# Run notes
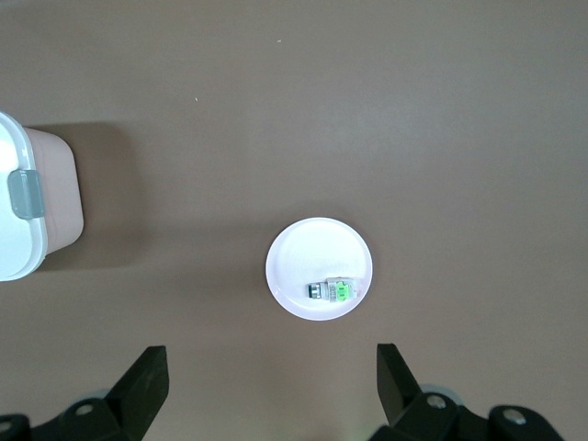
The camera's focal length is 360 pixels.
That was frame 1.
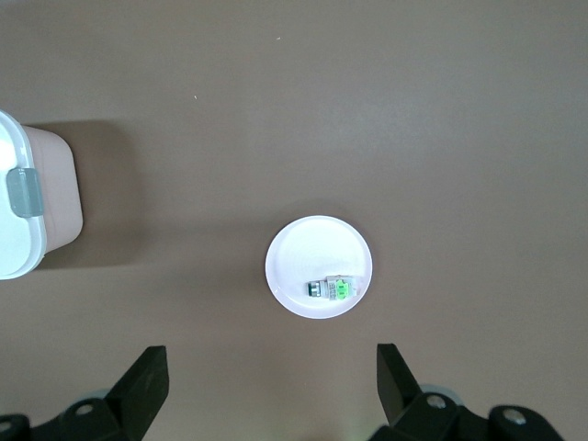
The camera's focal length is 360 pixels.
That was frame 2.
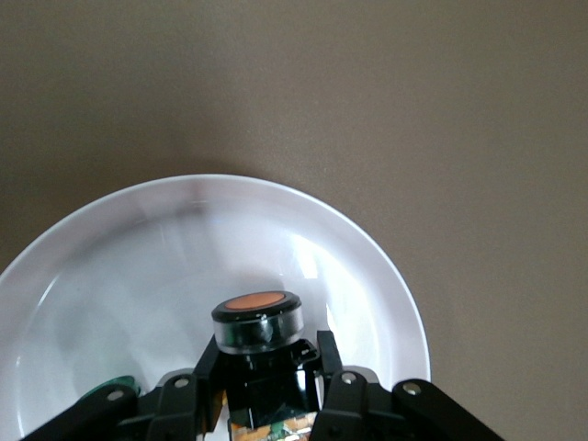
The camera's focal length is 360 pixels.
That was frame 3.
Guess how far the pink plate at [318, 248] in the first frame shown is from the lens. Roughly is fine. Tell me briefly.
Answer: About 62 centimeters from the camera.
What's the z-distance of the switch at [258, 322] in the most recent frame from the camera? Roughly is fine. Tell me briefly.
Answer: Somewhere near 12 centimeters.
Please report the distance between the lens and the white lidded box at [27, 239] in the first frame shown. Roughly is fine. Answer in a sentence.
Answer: The depth is 48 centimeters.
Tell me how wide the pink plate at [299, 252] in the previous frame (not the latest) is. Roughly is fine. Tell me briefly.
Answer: Maybe 18 centimeters.
